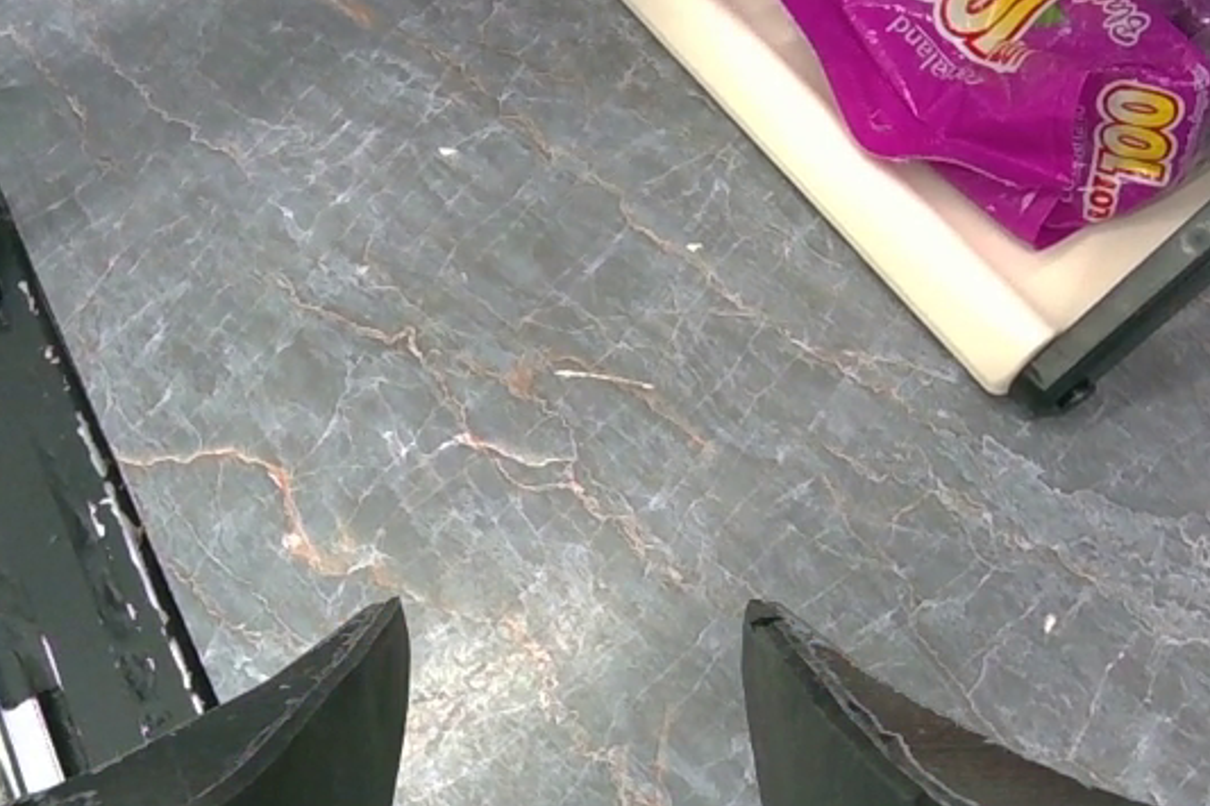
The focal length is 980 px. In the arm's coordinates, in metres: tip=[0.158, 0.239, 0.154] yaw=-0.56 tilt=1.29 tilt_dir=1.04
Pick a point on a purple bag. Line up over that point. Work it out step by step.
Purple bag: pixel (1065, 78)
Going straight down, the gripper lands at: (642, 763)
Error right in the picture ≈ 0.126 m
Error up in the picture ≈ 0.170 m
Picture right, in the arm's axes = (cos(yaw), sin(yaw)) = (cos(-0.56), sin(-0.56)) = (0.847, -0.531)
Picture up, in the arm's axes = (-sin(yaw), cos(yaw)) = (0.531, 0.847)
Move = error right × picture right + error up × picture up = 0.126 × (0.847, -0.531) + 0.170 × (0.531, 0.847) = (0.197, 0.077) m
Target = tip + move = (0.158, 0.239) + (0.197, 0.077) = (0.355, 0.316) m
Length of the move = √(0.197² + 0.077²) = 0.212 m
Already lined up (within 0.02 m)? 0.212 ≥ 0.02, so no
